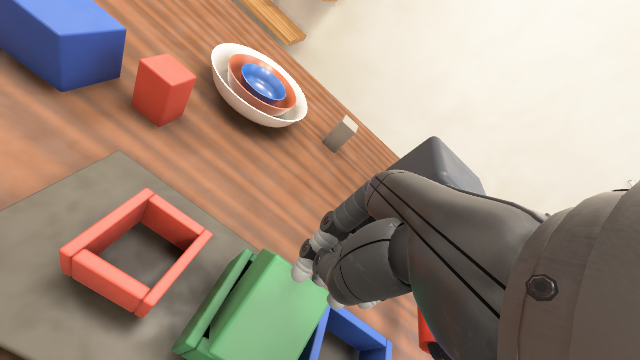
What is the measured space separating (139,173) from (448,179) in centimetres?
42.9

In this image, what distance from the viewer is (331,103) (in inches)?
28.19

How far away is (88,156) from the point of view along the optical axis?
257 mm

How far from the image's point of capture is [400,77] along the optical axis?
1.541 meters

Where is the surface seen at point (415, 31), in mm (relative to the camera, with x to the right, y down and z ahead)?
(544, -846, 1387)

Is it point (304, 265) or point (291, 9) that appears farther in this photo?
point (291, 9)

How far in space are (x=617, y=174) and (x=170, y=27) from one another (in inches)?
94.30

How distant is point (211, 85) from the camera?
43.6cm

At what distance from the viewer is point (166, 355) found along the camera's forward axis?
0.199 metres

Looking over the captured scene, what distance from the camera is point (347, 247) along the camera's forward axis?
0.089 meters

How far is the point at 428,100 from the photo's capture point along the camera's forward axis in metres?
1.572

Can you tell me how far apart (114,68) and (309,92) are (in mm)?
436

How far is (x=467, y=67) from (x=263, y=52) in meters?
1.316

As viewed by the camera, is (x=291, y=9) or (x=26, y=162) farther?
(x=291, y=9)

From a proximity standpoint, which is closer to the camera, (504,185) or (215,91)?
(215,91)

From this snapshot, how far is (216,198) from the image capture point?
32.1 cm

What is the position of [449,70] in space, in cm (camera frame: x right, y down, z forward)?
(77.0, -65.1, 144.8)

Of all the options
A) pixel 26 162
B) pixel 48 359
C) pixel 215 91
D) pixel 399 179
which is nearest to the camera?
pixel 399 179

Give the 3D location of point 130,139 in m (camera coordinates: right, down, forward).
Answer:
(-0.229, -0.049, 0.294)

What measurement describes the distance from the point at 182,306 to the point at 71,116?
24.1cm

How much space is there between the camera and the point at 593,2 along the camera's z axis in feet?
3.741

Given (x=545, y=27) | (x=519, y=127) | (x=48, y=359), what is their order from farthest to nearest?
(x=519, y=127) → (x=545, y=27) → (x=48, y=359)

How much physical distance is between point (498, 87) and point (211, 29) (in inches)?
62.23
